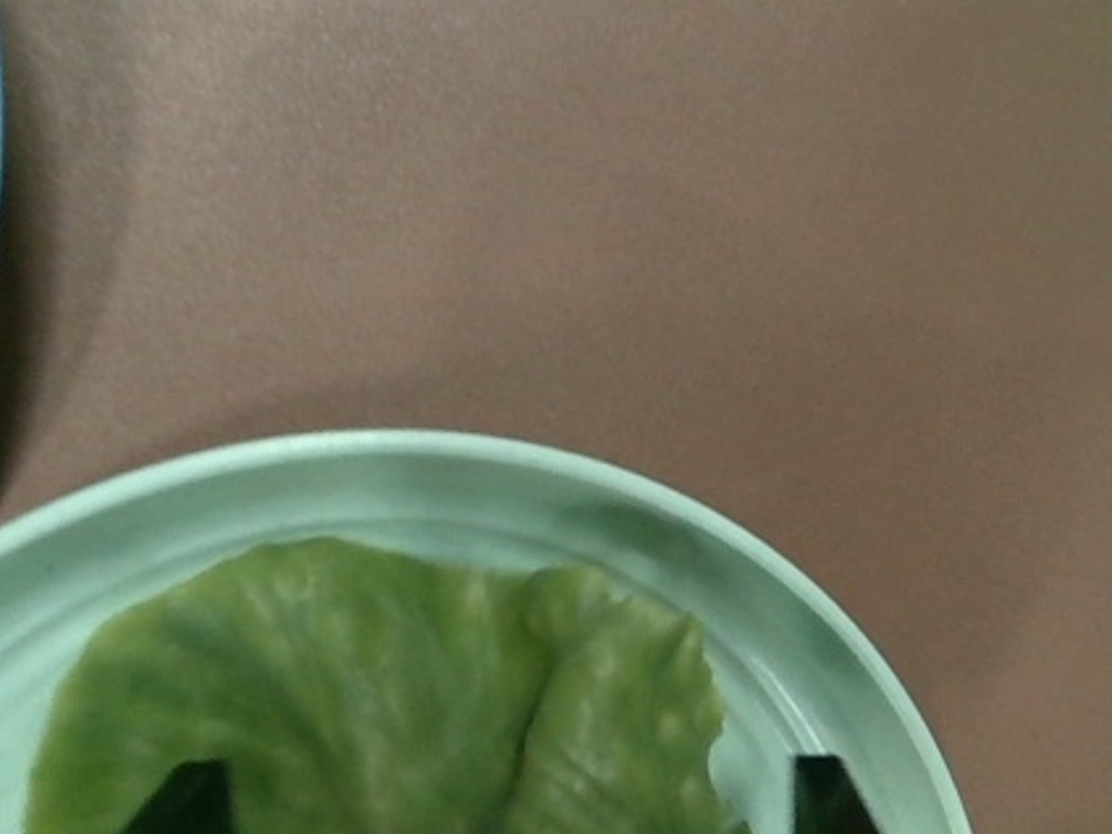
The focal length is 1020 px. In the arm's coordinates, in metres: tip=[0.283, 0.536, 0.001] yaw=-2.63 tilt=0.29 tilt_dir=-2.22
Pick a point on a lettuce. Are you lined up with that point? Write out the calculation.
Lettuce: pixel (407, 785)
Spot straight below the gripper: (513, 774)
Gap right in the picture ≈ -0.018 m
Gap up in the picture ≈ 0.008 m
Picture right, in the arm's axes = (cos(yaw), sin(yaw)) = (cos(-2.63), sin(-2.63)) = (-0.872, -0.490)
Picture up, in the arm's axes = (-sin(yaw), cos(yaw)) = (0.490, -0.872)
Move = gap right × picture right + gap up × picture up = -0.018 × (-0.872, -0.490) + 0.008 × (0.490, -0.872) = (0.020, 0.002) m
New position = tip + move = (0.283, 0.536) + (0.020, 0.002) = (0.303, 0.538) m
Distance to move = √(0.020² + 0.002²) = 0.02010 m
Lined up (within 0.02 m)? 0.02010 ≥ 0.02, so no
